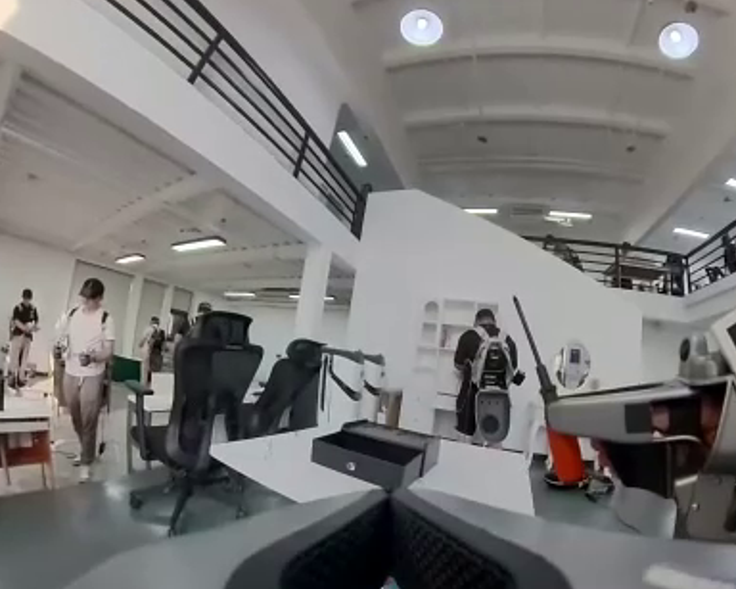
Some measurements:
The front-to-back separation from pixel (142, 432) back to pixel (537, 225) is 6.84 m.
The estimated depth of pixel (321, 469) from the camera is 0.57 m.
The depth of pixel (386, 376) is 3.74 m.
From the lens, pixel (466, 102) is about 5.30 m away.
